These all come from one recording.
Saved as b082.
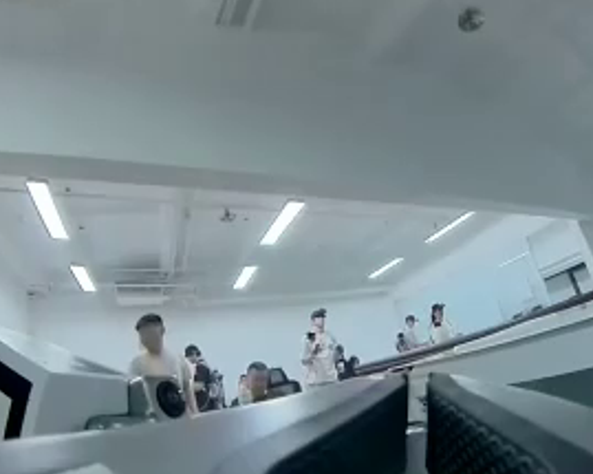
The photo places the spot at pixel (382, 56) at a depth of 2.69 m.
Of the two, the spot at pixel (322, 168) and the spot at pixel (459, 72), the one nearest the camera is the spot at pixel (322, 168).
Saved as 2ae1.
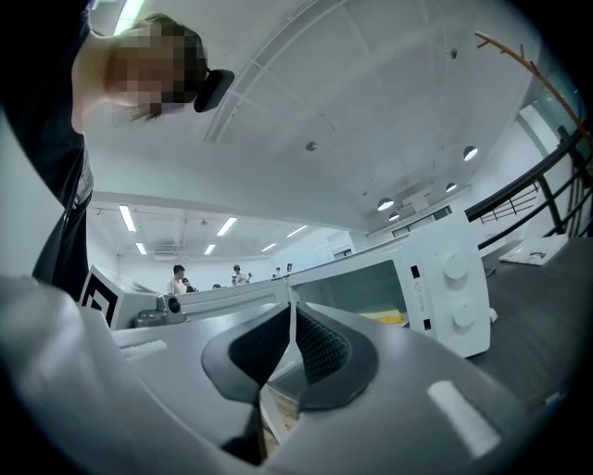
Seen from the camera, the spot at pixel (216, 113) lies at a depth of 1.54 m.
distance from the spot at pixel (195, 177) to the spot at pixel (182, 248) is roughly 4.31 m
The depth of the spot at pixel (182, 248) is 4.56 m.
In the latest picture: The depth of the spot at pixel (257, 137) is 2.30 m.
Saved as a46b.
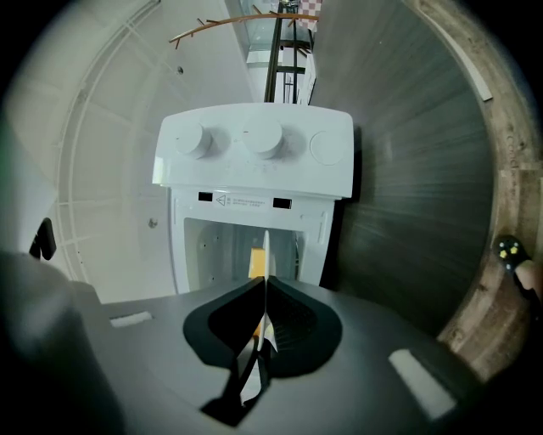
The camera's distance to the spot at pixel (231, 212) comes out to 0.16 m.
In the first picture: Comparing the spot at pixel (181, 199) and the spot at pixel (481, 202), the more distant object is the spot at pixel (181, 199).
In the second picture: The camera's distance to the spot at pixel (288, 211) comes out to 2.74 m.
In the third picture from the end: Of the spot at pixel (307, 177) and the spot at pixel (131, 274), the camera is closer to the spot at pixel (307, 177).
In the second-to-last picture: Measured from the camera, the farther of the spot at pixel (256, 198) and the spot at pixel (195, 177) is the spot at pixel (256, 198).
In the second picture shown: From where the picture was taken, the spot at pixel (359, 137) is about 2.60 m away.
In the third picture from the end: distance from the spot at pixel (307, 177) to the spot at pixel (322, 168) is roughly 0.13 m
